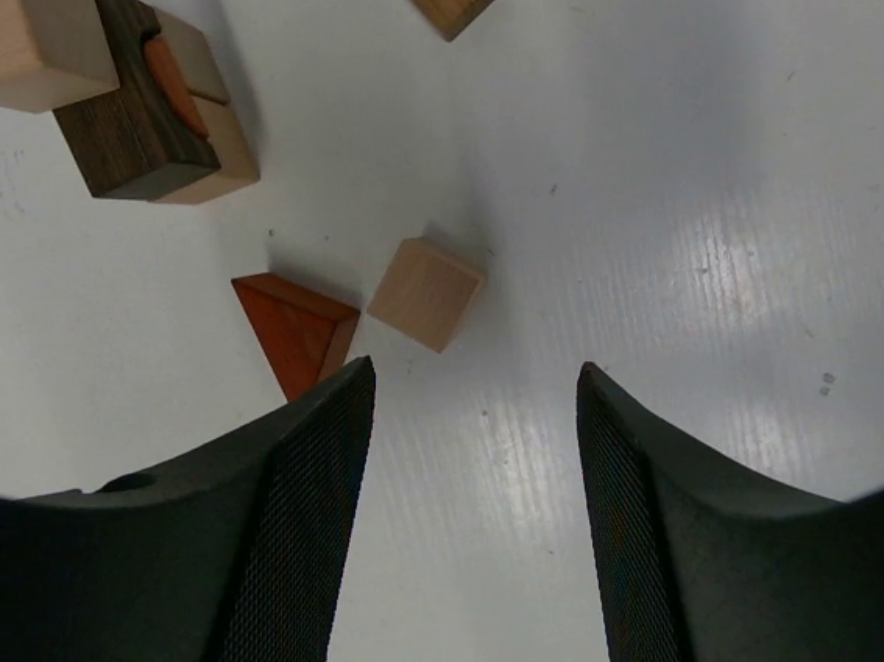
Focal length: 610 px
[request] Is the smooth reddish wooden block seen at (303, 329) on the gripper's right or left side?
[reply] Left
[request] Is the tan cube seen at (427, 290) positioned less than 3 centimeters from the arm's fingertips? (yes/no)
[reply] No
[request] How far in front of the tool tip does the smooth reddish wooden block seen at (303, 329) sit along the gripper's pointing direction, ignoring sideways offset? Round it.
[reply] Around 5 centimeters
